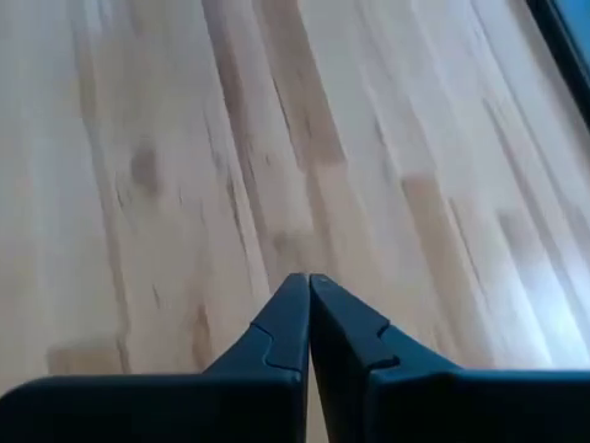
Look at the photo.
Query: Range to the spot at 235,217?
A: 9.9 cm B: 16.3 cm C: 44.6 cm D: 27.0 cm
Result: D
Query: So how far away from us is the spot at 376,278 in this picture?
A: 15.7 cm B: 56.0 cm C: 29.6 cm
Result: C
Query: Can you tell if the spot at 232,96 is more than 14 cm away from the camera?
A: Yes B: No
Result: A
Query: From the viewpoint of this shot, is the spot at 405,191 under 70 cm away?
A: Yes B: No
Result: A
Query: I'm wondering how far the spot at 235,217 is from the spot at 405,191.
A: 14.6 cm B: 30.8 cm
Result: A
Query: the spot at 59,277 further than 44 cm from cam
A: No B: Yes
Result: A
